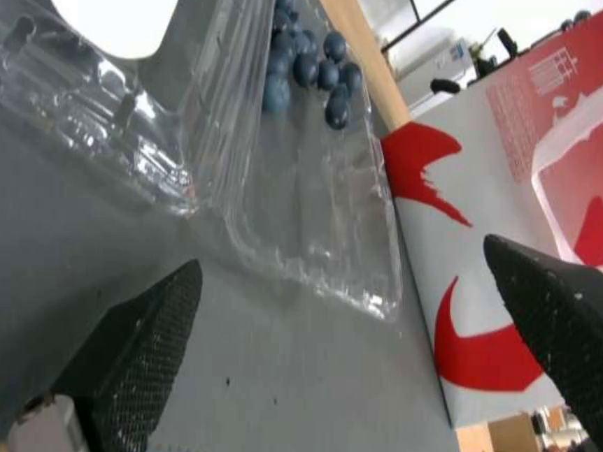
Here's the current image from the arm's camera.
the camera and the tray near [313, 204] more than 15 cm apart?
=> yes
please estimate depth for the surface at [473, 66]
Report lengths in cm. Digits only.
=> 283.7
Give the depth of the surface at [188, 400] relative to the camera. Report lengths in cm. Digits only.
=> 12.3
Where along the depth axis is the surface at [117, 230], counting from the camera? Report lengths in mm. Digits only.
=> 119
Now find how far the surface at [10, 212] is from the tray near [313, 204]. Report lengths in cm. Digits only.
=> 17.5
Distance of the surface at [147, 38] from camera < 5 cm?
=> no
